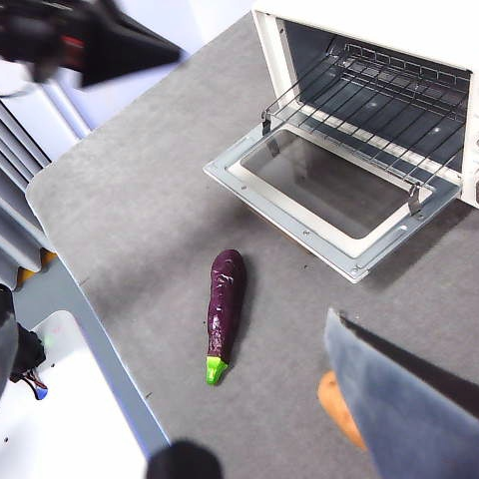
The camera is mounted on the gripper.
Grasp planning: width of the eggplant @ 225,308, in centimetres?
4.0
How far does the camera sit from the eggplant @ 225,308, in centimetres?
52.9
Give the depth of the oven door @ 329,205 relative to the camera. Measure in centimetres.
59.4
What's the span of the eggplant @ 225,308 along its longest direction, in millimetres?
160
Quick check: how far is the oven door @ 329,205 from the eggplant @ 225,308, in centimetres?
20.3
